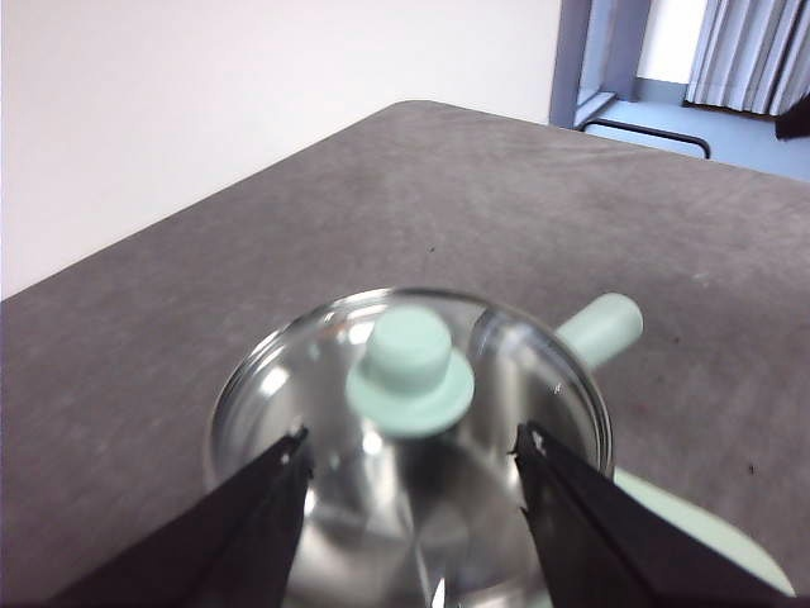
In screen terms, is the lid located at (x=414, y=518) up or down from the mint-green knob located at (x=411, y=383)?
down

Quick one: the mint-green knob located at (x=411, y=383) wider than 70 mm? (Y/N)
N

